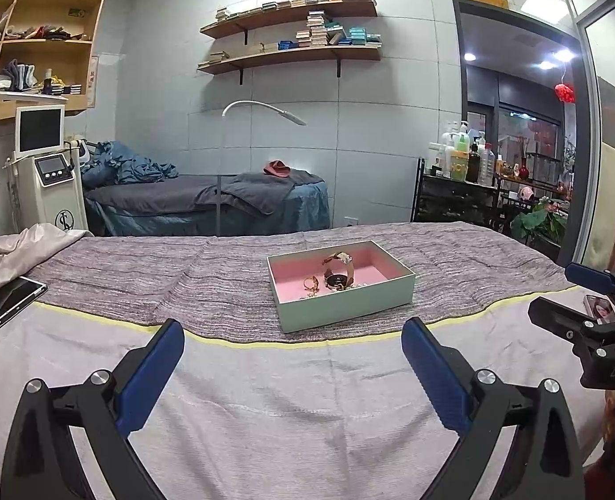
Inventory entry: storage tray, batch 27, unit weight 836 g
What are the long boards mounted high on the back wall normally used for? Storing or displaying things
Tell me the distance from the viewpoint to the pale green box near x=350, y=303. 354 mm.
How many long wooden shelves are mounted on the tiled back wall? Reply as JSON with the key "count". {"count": 2}
Estimate how far from the lens the spot at pixel x=463, y=62 is. 1085 mm.
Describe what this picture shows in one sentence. A gripper's jaws face a cloth-covered surface holding an open box of jewelry, in a room with a bed, wall shelves and a cluster of bottles behind.
If I'm looking through this camera, how far away is the spot at pixel x=236, y=112? 1658 mm.
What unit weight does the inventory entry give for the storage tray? 836 g
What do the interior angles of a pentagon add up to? 540 degrees
